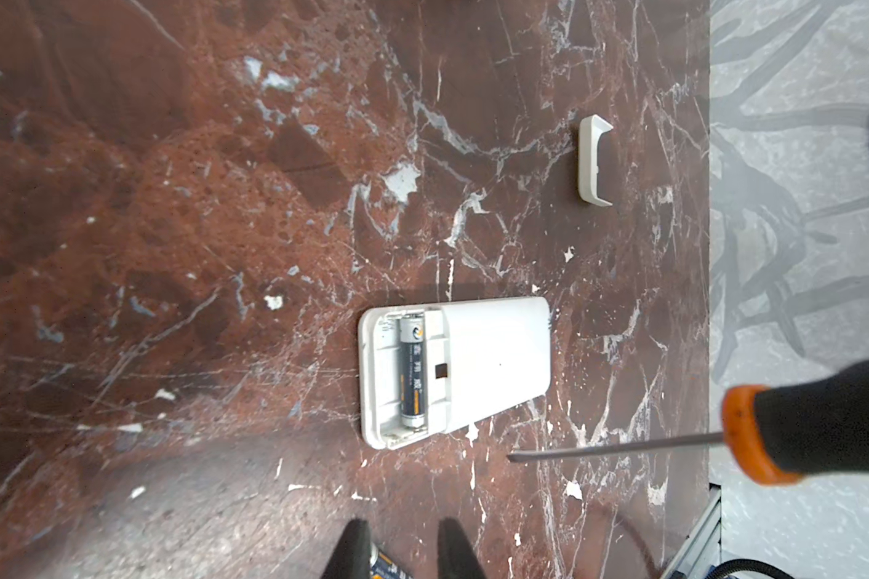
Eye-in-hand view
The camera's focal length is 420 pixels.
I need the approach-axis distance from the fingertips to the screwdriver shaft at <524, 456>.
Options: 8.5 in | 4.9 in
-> 4.9 in
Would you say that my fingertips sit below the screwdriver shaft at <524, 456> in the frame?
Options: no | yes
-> yes
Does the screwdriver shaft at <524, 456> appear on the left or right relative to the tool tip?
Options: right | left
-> right
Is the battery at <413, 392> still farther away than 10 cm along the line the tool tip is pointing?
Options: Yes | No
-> No
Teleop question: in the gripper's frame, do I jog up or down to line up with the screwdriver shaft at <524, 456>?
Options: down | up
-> down
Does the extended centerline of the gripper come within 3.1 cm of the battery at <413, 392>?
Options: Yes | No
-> Yes
